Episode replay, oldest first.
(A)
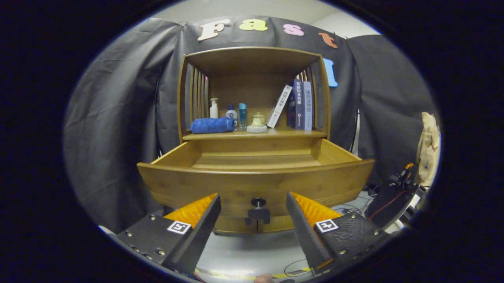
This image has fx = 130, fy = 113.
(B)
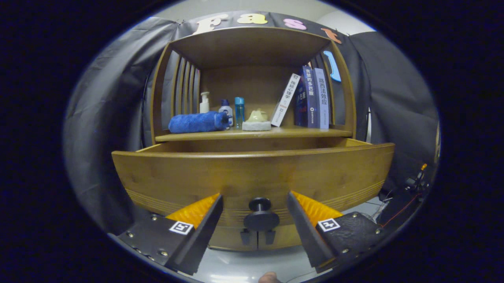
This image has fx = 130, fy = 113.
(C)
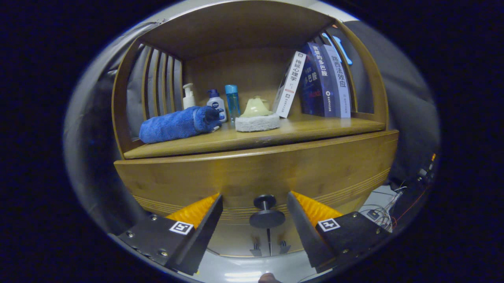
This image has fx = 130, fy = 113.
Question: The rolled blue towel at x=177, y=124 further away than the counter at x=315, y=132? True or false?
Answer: True

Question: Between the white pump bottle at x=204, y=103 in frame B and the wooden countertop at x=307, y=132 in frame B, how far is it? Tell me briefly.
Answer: 43.9 centimeters

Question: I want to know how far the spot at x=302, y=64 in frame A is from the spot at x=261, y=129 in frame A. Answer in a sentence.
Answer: It's about 42.6 centimeters.

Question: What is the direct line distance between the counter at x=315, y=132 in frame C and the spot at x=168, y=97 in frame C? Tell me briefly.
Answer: 42.9 centimeters or so.

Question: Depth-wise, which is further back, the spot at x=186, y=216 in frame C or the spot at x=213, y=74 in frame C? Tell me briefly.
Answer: The spot at x=213, y=74 in frame C, I'd say.

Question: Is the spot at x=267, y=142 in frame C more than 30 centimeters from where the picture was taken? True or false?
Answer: False

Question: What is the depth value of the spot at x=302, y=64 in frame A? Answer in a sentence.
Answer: It's roughly 44.9 centimeters from the lens.

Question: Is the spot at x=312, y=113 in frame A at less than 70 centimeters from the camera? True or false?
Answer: True

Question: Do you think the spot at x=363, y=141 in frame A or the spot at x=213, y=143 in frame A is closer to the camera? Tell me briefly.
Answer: Going with the spot at x=213, y=143 in frame A.

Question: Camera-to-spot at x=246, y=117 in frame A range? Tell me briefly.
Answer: Depth: 66.9 centimeters.

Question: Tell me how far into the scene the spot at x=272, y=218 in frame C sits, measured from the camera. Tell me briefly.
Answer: 11.9 centimeters or so.

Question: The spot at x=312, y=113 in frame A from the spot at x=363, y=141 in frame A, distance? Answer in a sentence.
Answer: That's roughly 80.2 centimeters.

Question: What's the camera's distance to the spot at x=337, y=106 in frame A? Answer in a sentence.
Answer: It's 77.8 centimeters away.

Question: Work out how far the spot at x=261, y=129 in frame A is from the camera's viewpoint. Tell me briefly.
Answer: About 45.1 centimeters.

